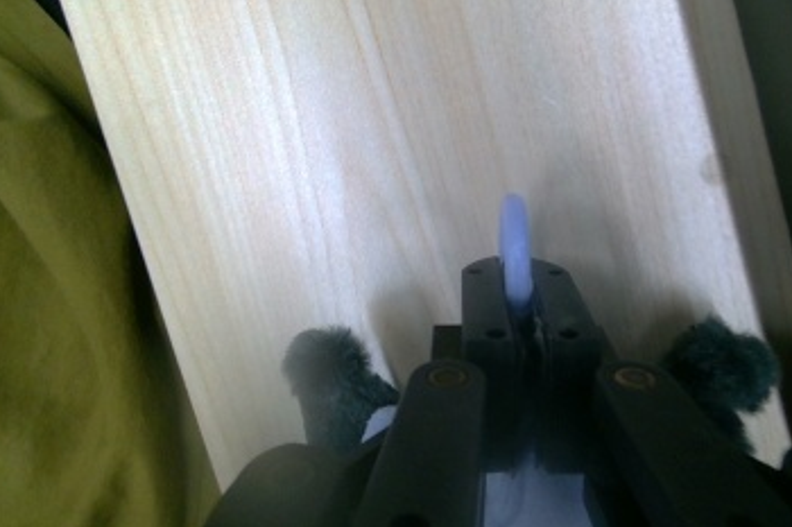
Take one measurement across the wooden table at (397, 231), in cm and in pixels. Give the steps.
True size ≈ 16.3 cm
Endpoints: (140, 243), (782, 214)
Apparent size = sqrt((782 - 140)^2 + (243 - 214)^2) = 643 px
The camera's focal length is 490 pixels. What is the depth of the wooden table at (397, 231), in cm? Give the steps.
Depth = focal length * true size / apparent size = 490 * 16.3 / 643 = 12.4 cm
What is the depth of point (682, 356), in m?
0.094
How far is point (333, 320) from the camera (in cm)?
12.9
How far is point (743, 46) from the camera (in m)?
0.096
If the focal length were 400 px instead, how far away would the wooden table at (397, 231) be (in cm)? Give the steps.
Depth = focal length * true size / apparent size = 400 * 16.3 / 643 = 10.1 cm
